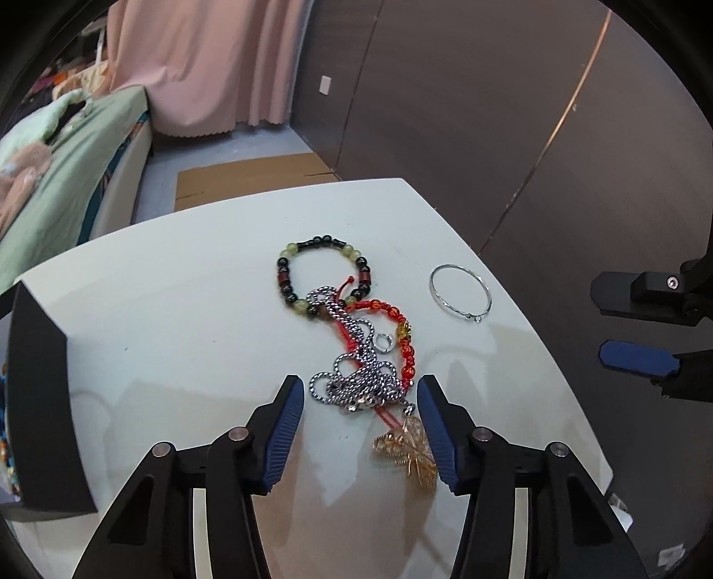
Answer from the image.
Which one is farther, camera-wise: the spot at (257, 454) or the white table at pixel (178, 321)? The white table at pixel (178, 321)
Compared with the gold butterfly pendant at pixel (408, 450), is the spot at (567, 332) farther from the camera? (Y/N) Y
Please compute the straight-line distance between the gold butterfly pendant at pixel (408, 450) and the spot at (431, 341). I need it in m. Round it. 0.07 metres
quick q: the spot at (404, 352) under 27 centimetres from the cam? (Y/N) Y
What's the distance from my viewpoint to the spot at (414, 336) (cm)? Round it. 16 centimetres
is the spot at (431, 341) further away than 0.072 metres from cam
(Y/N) Y
